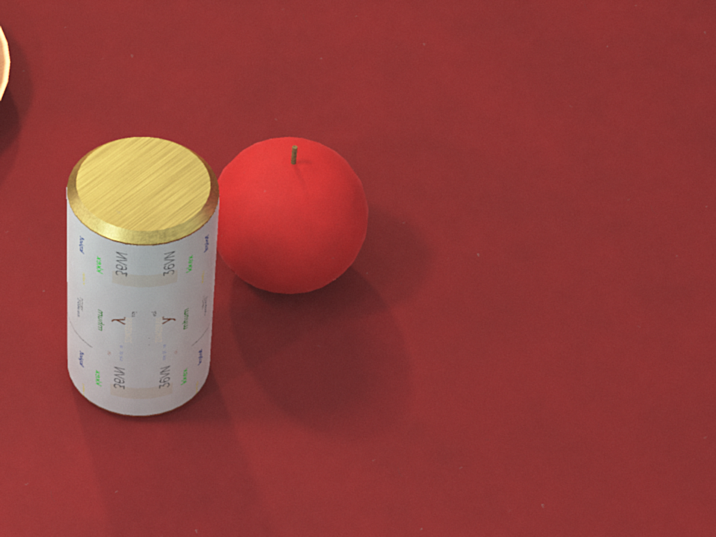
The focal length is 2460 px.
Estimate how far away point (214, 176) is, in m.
1.075
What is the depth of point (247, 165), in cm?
115.8
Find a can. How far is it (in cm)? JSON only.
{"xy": [140, 274], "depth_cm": 105.8}
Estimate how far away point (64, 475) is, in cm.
110.5
